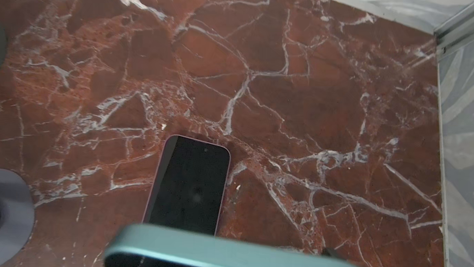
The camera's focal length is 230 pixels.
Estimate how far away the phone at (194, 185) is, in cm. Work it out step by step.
Real size: about 7.0 cm
Edge pixels: (155, 177), (223, 191)
Apparent size = sqrt((223 - 155)^2 + (191 - 177)^2) = 69 px
Distance from the camera = focal length * real size / apparent size = 230 * 7.0 / 69 = 23.3 cm
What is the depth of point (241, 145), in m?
0.265
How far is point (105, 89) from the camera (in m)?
0.260
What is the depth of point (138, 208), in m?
0.234
